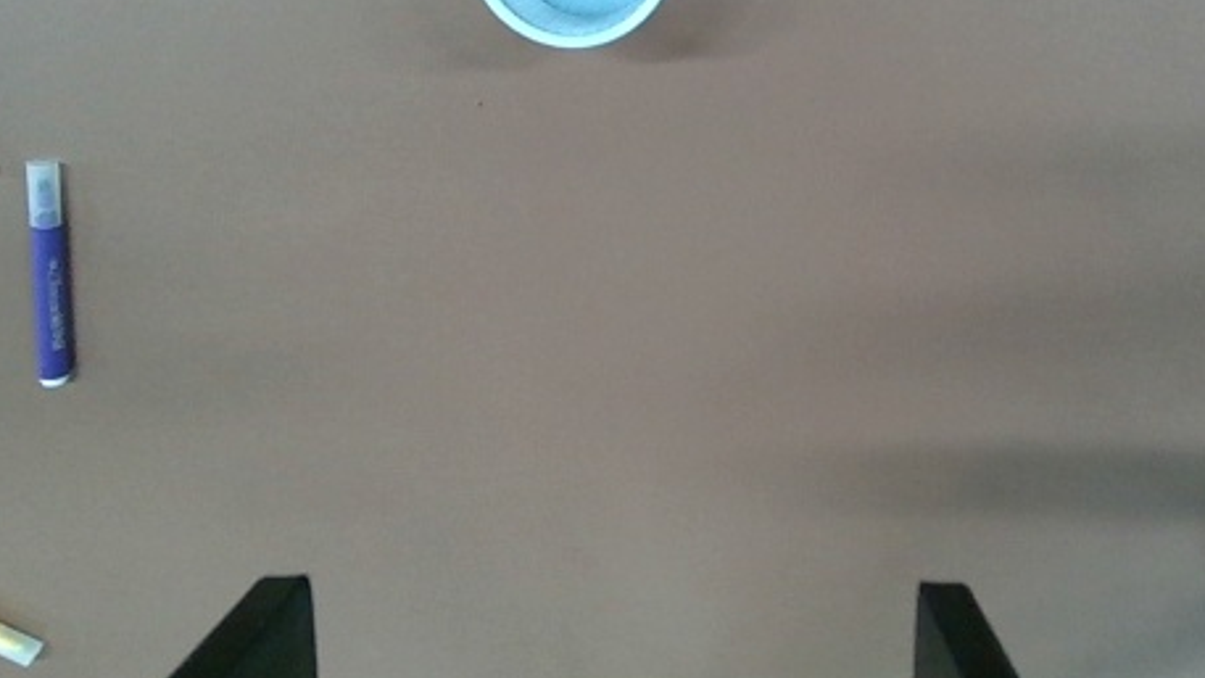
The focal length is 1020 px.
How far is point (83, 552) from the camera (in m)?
0.62
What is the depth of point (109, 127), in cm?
54.7
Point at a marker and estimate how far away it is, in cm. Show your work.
Pixel: (51, 270)
Opposite edges: (45, 159), (57, 386)
Apparent size = √((57 − 45)² + (386 − 159)²) = 227 px
True size ≈ 13.0 cm
Depth = focal length × true size ÷ apparent size = 1020 × 13.0 ÷ 227 = 58.4 cm
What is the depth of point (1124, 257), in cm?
57.5
